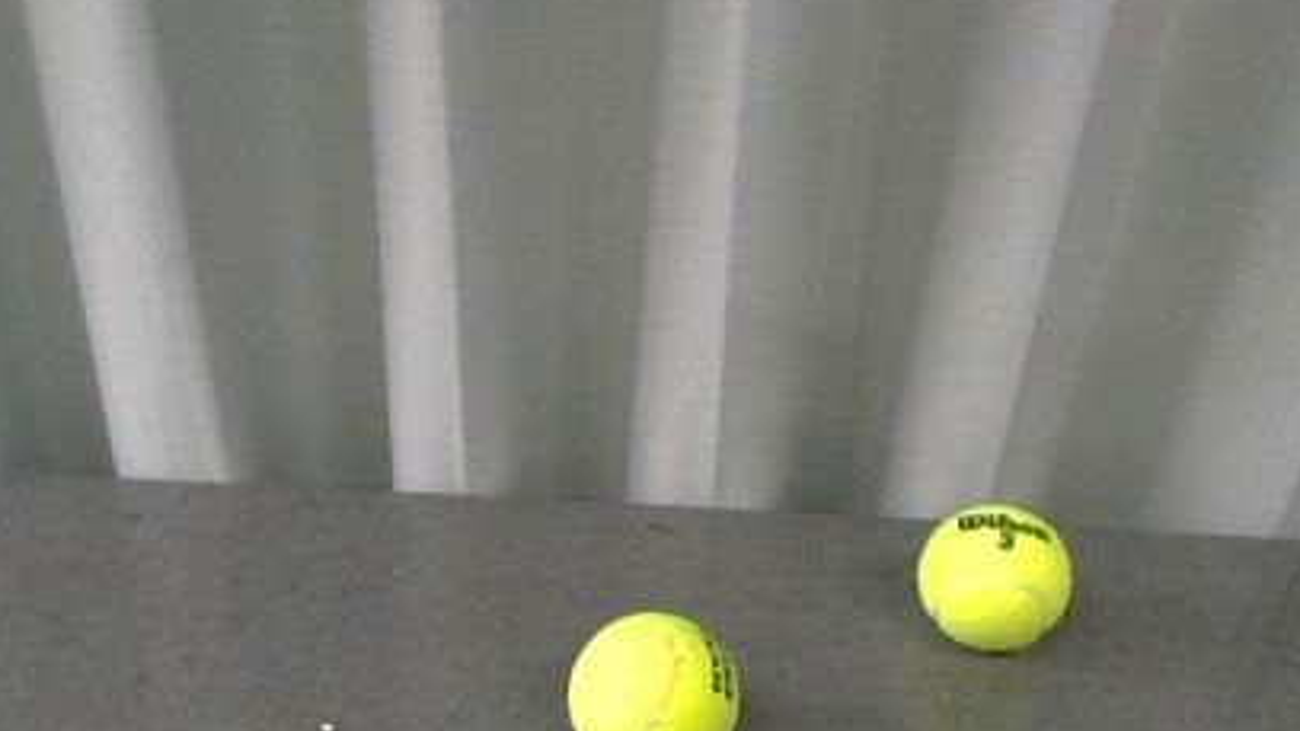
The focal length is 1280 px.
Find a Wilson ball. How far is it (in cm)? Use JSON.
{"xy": [991, 569], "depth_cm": 57.3}
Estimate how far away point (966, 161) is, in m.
0.62
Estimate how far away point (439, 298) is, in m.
0.64
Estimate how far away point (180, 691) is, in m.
0.54
